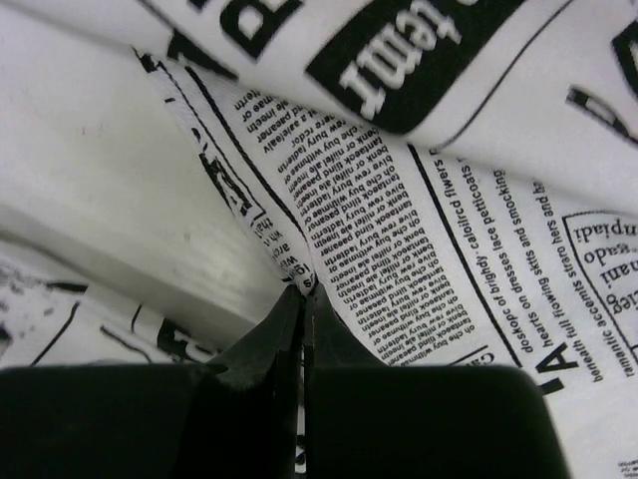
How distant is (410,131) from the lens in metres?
0.113

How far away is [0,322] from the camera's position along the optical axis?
146 mm

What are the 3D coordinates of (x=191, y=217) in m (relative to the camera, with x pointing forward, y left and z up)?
(0.138, 0.045, 0.009)

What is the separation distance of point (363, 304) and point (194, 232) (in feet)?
0.214

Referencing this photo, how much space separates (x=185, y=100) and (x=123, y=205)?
4.3cm

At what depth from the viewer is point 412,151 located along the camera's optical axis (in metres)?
0.124

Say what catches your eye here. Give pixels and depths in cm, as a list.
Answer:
- trousers (399, 240): 13.3 cm

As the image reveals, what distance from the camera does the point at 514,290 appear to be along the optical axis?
13.7 cm

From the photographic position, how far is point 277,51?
0.358 ft

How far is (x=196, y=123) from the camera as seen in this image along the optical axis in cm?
12.8

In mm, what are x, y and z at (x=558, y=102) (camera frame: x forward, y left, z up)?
(111, -68, 40)

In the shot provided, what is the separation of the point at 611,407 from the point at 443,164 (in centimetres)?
11.7

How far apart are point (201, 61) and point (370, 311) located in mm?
98

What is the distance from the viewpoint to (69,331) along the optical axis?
0.482 feet

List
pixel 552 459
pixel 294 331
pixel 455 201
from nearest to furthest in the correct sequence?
pixel 552 459, pixel 294 331, pixel 455 201

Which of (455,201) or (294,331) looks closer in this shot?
(294,331)

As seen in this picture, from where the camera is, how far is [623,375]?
145mm

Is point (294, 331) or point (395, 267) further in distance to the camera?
point (395, 267)
